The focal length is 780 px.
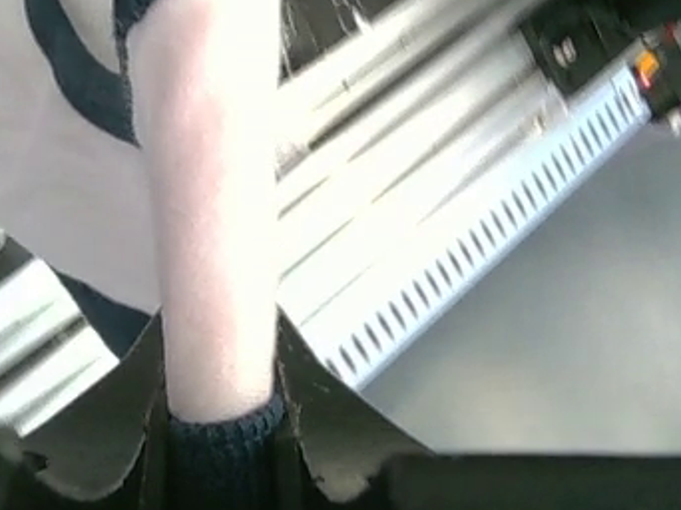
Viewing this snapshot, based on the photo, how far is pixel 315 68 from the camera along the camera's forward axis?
464mm

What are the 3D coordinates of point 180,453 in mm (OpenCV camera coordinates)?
(-19, 23, 91)

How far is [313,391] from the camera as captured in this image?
0.318 ft

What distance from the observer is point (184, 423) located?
0.091 m

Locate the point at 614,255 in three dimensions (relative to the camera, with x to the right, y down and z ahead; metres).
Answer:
(0.196, 0.000, 0.591)

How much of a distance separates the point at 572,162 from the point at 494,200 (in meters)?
0.076

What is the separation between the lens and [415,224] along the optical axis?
500 mm

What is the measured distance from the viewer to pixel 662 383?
2.016 feet

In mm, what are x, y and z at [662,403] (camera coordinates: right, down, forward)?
(236, 109, 614)

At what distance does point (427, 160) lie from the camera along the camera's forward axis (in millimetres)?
506

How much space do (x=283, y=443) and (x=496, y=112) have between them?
0.478 m

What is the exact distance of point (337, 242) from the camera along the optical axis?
1.549ft

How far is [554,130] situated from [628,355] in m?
0.174

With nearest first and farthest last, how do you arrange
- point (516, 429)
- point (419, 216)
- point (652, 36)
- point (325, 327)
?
point (325, 327) < point (419, 216) < point (516, 429) < point (652, 36)

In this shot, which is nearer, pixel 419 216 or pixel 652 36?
pixel 419 216

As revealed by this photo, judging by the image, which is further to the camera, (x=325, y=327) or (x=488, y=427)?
(x=488, y=427)

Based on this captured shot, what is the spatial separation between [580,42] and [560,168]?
8.9 cm

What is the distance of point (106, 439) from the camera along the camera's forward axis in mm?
78

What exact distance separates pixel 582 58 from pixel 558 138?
0.194ft

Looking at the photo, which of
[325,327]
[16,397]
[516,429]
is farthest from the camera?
[516,429]

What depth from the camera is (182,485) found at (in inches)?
3.57

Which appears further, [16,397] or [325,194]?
[325,194]
